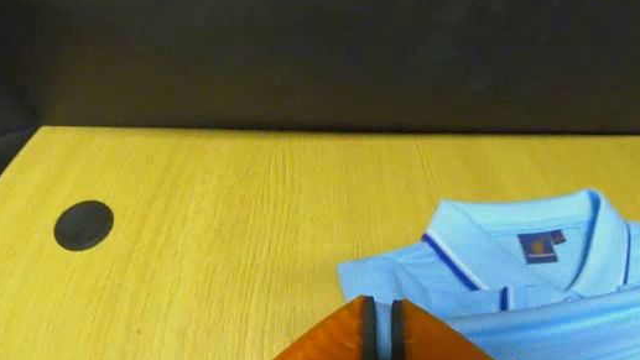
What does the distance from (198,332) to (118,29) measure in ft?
0.810

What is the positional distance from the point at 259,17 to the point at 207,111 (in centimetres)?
10.8

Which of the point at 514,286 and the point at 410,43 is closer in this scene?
the point at 514,286

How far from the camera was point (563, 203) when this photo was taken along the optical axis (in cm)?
26.9

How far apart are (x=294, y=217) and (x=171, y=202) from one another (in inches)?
3.70

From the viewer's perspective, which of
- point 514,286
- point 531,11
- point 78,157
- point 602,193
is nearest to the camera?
point 514,286

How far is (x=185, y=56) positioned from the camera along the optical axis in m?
0.283

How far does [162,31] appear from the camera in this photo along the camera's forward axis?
264mm

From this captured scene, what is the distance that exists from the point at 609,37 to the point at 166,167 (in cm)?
39.9

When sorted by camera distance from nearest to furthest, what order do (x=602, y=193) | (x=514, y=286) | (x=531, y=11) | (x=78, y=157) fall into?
1. (x=514, y=286)
2. (x=531, y=11)
3. (x=602, y=193)
4. (x=78, y=157)

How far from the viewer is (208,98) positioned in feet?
1.037

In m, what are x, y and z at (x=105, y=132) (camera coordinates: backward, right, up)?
(-0.344, -0.211, 0.045)

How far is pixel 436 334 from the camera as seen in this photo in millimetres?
113

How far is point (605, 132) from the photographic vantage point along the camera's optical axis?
34.3 cm

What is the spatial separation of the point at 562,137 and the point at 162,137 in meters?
0.392

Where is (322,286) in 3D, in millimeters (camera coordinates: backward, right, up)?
(-229, 0, -72)

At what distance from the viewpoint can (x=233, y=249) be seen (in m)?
0.250

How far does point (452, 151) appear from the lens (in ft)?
1.097

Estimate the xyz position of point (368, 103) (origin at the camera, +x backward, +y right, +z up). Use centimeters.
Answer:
(-32.0, 3.9, 7.2)

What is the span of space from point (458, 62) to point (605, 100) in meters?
0.174

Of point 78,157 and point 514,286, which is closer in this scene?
point 514,286

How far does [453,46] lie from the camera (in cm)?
27.4

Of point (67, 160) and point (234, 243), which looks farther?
point (67, 160)
